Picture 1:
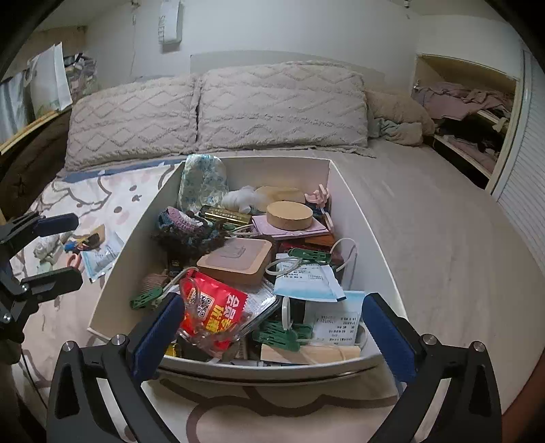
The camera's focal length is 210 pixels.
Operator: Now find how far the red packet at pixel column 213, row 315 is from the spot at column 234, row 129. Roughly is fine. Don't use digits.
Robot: sixty-seven centimetres
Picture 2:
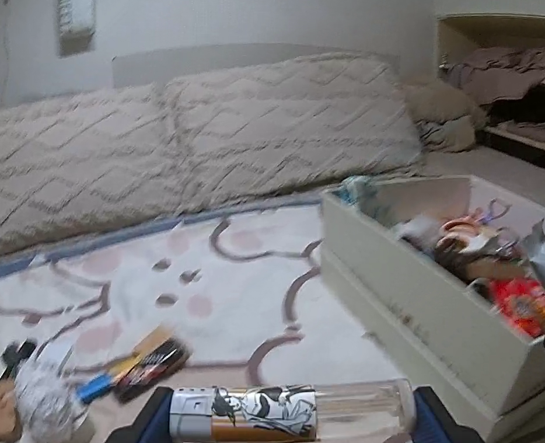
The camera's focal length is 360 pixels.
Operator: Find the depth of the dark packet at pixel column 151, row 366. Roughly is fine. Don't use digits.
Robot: thirty centimetres
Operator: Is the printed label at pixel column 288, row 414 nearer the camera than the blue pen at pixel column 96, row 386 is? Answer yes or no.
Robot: yes
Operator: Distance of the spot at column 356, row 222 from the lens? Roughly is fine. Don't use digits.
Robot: thirty-six centimetres
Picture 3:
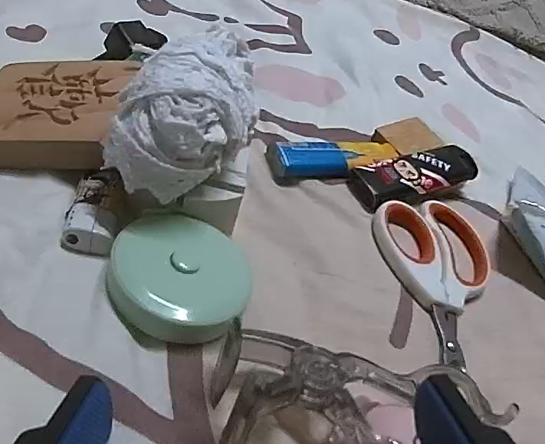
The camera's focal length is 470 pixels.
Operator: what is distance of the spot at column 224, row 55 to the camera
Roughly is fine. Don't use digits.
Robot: eighteen centimetres
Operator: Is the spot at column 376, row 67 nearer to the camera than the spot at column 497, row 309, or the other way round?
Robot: the spot at column 497, row 309
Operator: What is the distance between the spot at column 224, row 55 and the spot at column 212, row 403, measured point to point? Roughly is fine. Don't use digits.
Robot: thirteen centimetres
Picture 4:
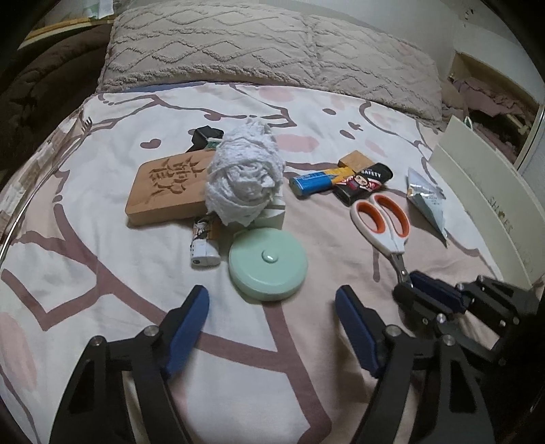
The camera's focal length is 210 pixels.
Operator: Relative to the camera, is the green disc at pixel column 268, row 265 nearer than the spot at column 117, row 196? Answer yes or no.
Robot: yes
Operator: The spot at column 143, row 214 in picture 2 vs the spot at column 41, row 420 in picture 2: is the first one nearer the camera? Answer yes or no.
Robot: no
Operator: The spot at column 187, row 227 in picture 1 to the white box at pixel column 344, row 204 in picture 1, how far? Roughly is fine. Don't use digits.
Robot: twenty-one centimetres
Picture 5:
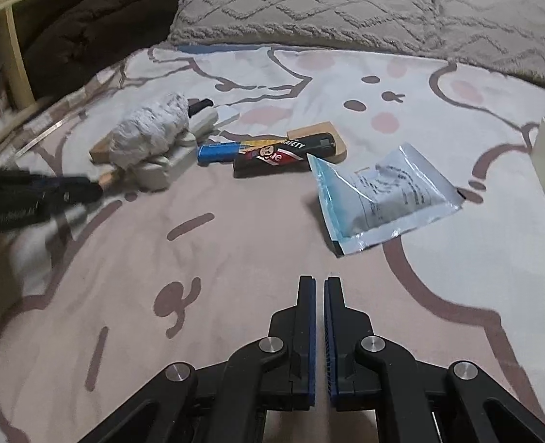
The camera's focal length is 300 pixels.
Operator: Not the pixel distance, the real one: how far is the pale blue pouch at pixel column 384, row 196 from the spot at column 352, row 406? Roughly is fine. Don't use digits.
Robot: thirteen centimetres
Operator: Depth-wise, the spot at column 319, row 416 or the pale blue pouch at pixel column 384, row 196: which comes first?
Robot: the spot at column 319, row 416
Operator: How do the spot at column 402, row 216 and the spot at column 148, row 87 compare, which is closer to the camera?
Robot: the spot at column 402, row 216
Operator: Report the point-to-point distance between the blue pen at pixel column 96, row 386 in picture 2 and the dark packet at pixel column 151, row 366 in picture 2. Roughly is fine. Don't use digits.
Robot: six centimetres
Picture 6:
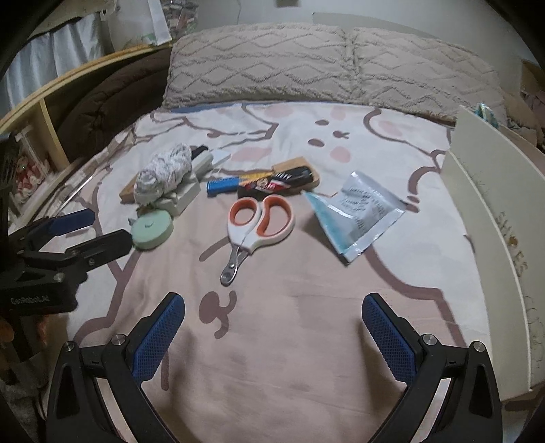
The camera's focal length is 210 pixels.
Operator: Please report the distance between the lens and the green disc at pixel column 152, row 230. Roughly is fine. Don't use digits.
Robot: nineteen centimetres
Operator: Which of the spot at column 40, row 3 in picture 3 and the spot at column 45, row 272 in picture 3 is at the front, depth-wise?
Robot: the spot at column 45, row 272 in picture 3
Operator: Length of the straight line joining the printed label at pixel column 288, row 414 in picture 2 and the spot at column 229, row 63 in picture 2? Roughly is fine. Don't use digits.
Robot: one hundred thirty-one centimetres
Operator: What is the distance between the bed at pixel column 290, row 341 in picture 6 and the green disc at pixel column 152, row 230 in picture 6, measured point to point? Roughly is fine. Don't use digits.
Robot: sixteen centimetres
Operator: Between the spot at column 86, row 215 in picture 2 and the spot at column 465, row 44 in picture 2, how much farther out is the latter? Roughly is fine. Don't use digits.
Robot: eighty-one centimetres
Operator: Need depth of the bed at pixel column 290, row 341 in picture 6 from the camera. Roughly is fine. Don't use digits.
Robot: twelve centimetres
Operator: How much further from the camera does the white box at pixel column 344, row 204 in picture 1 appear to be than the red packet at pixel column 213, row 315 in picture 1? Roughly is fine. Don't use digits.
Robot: ten centimetres
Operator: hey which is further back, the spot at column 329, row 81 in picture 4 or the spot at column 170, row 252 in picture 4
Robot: the spot at column 329, row 81 in picture 4
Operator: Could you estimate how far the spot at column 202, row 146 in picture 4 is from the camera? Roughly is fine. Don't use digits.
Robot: nineteen centimetres
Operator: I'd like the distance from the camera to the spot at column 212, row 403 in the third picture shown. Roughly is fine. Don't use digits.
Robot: thirteen centimetres
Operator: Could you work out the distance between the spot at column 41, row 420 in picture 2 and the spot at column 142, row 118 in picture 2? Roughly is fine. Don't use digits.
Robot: seventy-one centimetres
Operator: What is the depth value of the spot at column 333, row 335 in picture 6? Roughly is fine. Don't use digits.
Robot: twelve centimetres
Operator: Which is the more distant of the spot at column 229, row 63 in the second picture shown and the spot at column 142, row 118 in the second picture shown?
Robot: the spot at column 229, row 63 in the second picture shown
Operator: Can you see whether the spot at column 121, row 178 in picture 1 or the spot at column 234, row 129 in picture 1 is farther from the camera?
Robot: the spot at column 234, row 129 in picture 1
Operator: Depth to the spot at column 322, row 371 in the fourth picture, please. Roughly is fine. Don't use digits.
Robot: nine centimetres
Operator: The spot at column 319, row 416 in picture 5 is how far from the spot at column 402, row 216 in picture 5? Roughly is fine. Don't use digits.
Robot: twelve centimetres
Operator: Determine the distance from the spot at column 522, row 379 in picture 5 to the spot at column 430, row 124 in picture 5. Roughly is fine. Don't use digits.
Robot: twenty-four centimetres
